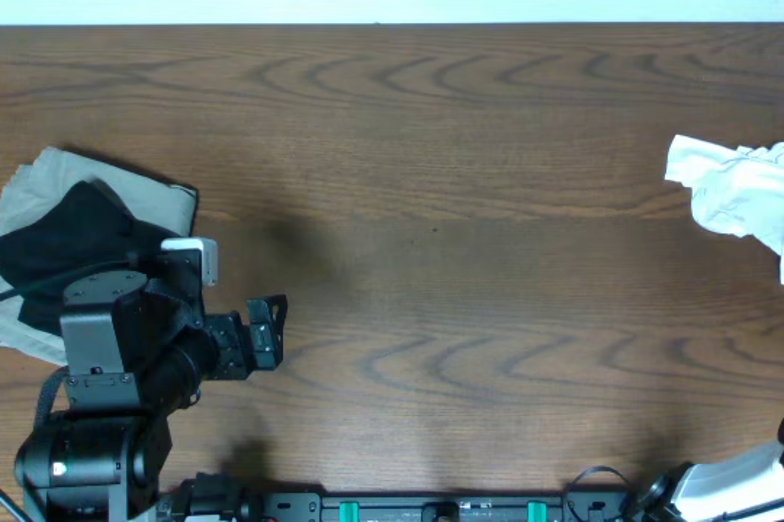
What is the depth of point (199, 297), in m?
0.69
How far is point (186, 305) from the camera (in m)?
0.60
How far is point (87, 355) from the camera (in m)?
0.46
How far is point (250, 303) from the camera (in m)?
0.59
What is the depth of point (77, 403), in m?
0.47
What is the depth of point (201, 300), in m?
0.69
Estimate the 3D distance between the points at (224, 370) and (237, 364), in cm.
1.6
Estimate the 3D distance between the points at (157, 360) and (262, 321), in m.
0.10
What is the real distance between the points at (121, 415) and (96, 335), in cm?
5.7
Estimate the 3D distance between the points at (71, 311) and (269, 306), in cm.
17.5
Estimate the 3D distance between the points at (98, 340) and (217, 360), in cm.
14.3
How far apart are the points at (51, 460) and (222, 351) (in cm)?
18.0
